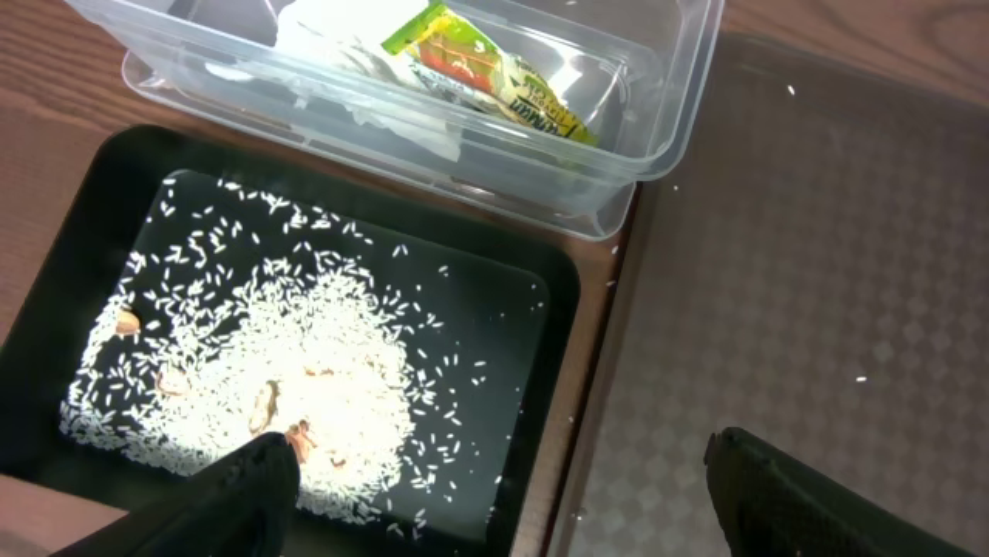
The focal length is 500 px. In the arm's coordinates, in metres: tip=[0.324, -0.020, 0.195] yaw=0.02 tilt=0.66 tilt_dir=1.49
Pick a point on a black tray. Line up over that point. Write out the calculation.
Black tray: pixel (510, 271)
Going straight down, the gripper lands at: (467, 406)
Offset right in the image ≈ 0.025 m
Offset up in the image ≈ 0.081 m
Image right, in the arm's axes = (cos(yaw), sin(yaw)) = (cos(0.02), sin(0.02)) = (1.000, 0.020)
Image up, in the arm's axes = (-sin(yaw), cos(yaw)) = (-0.020, 1.000)
Move = offset right × image right + offset up × image up = 0.025 × (1.000, 0.020) + 0.081 × (-0.020, 1.000) = (0.023, 0.082) m
Goal = tip + move = (0.324, -0.020) + (0.023, 0.082) = (0.347, 0.062) m
Distance to move = √(0.023² + 0.082²) = 0.085 m
Lined up already (within 0.02 m)? 0.085 ≥ 0.02, so no
